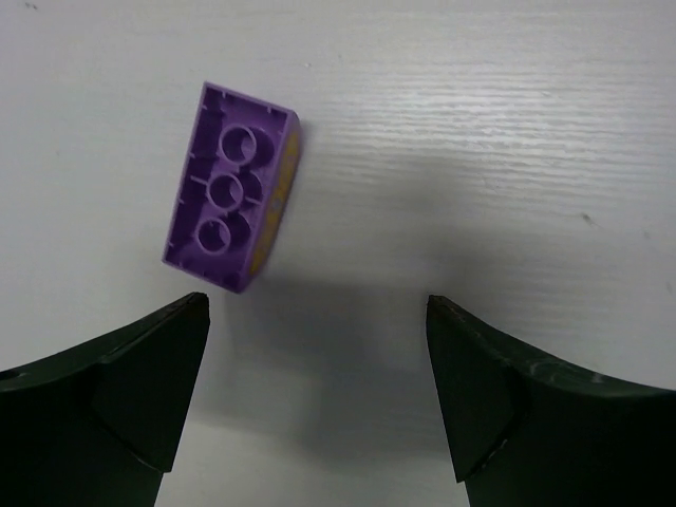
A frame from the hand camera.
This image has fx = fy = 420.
- the purple lego depth along approach from the gripper tips: 1.3 inches
- TCP lateral offset to the purple lego: 1.0 inches left
